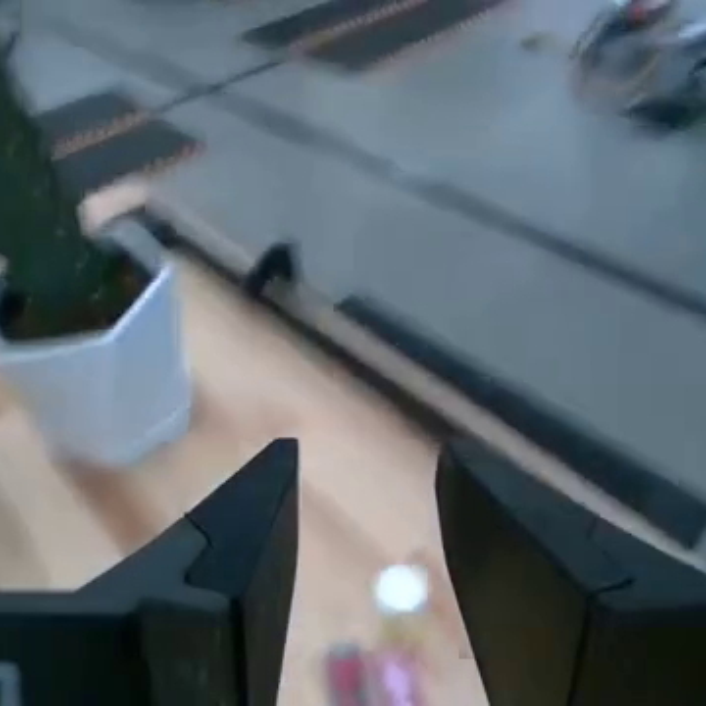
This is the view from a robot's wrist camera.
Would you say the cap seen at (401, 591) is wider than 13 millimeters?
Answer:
Yes.
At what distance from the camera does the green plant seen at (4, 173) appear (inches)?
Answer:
13.7 inches.
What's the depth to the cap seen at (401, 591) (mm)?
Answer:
348 millimeters.
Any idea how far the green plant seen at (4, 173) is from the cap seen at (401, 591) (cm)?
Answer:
31.8 centimeters.
